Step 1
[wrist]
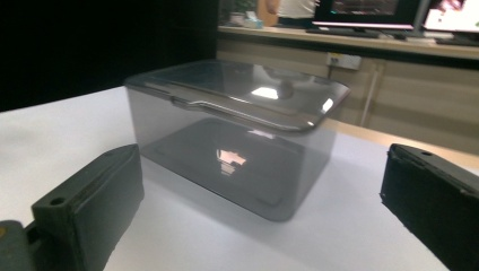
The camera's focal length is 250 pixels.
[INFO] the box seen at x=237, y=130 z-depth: 21.5 cm.
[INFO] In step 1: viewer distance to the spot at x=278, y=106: 21.3 cm.
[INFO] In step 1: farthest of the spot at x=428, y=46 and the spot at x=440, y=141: The spot at x=440, y=141.
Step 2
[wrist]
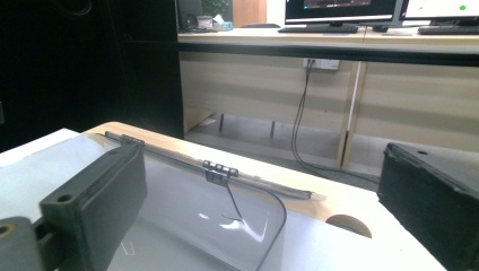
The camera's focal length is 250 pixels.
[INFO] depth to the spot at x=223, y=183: 19.1 cm.
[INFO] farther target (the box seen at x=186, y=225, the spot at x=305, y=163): The spot at x=305, y=163.
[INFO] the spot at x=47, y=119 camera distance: 126.4 cm.
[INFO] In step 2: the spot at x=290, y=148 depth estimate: 168.6 cm.
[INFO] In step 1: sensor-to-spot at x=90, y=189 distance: 6.3 cm.
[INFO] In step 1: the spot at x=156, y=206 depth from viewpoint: 24.7 cm.
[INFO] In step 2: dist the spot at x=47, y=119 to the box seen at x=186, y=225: 138.9 cm.
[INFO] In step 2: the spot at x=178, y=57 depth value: 120.6 cm.
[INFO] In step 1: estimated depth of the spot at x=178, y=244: 20.8 cm.
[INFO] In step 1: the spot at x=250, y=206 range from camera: 24.3 cm.
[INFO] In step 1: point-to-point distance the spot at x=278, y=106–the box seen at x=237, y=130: 4.1 cm.
